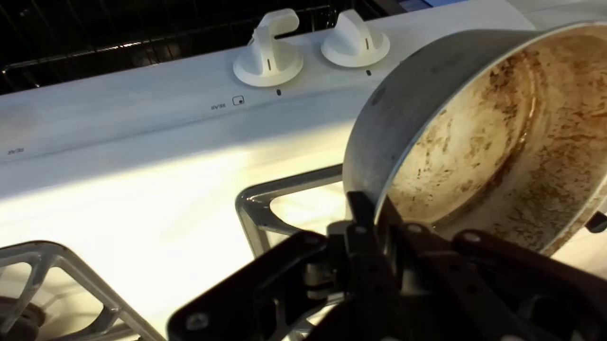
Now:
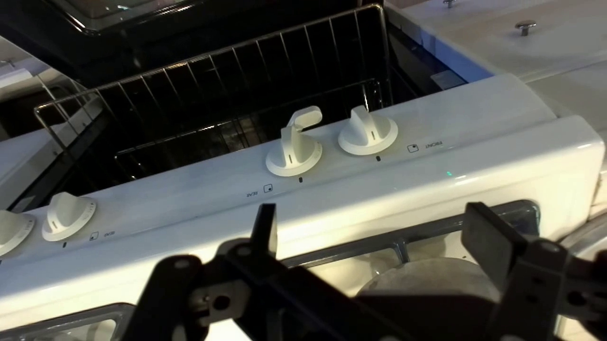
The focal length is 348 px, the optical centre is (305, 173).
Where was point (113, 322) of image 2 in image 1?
[26, 266]
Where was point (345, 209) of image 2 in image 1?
[336, 126]
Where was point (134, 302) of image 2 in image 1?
[58, 240]
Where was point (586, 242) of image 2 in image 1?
hidden
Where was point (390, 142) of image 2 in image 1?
[383, 54]
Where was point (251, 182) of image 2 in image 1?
[215, 92]
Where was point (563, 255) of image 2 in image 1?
on the gripper
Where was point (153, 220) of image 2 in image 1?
[81, 135]
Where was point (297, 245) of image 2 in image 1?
[274, 168]
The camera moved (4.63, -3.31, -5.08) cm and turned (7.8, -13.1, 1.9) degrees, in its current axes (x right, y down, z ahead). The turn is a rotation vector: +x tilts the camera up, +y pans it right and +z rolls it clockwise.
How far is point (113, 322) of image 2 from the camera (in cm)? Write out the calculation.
Same point in image 1: (26, 266)
Lens distortion: small
With the camera's turn undone = (26, 266) rotated by (-7.8, 13.1, -1.9) degrees = (133, 309)
Disparity in x = 133 - 113 = 20 px
Pixels from centre = 133 - 305 = -172 px
Depth = (focal length × move right - pixels from centre × move ahead) / disparity = (348 × 4.63 - (-172) × (-5.08)) / 20 = (1611.24 - 873.76) / 20 = 737.48 / 20 = 36.9 cm
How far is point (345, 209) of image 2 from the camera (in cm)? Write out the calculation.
Same point in image 1: (336, 126)
Lens distortion: small
With the camera's turn undone = (336, 126) rotated by (-7.8, 13.1, -1.9) degrees = (418, 170)
Disparity in x = 418 - 345 = 73 px
Pixels from centre = 418 - 305 = 113 px
Depth = (focal length × move right - pixels from centre × move ahead) / disparity = (348 × 4.63 - 113 × (-5.08)) / 73 = (1611.24 - (-574.04)) / 73 = 2185.28 / 73 = 29.9 cm
